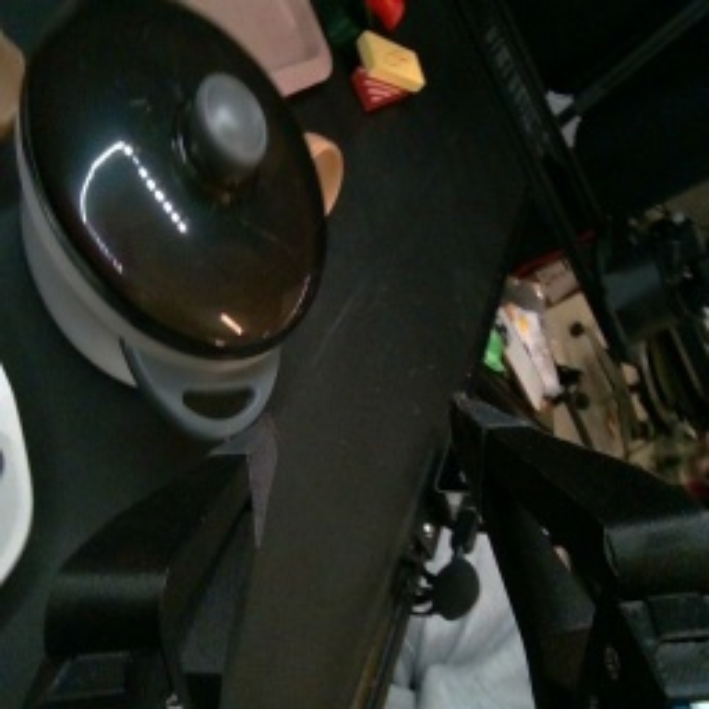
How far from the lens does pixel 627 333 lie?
519 mm

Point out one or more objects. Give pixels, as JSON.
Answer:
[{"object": "round knob", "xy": [222, 117]}]

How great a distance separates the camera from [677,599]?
7.2 cm

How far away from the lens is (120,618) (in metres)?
0.069

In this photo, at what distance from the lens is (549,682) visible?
0.098 metres

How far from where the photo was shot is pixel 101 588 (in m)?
0.070

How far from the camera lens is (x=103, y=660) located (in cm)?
6.9

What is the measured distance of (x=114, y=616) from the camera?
0.069 metres
